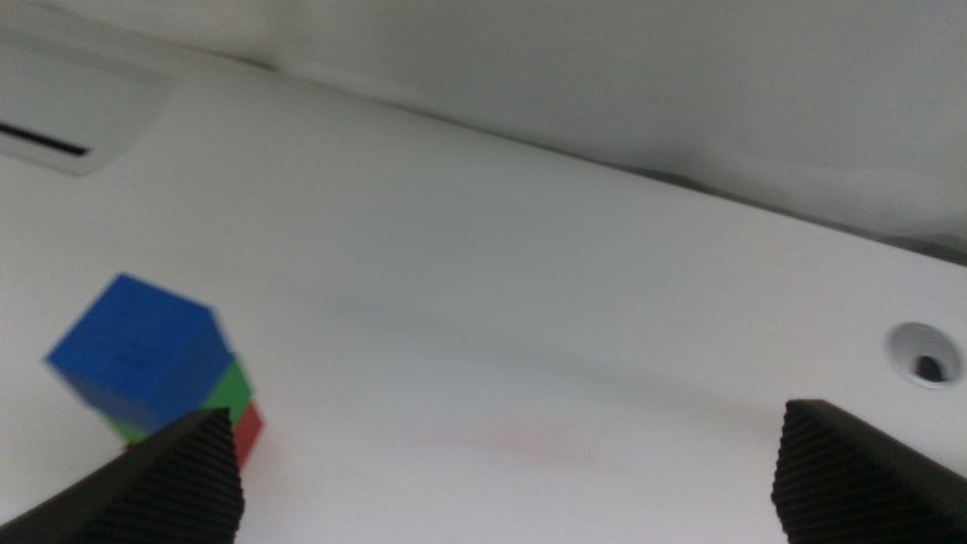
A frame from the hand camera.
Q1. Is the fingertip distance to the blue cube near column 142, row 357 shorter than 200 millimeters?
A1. No

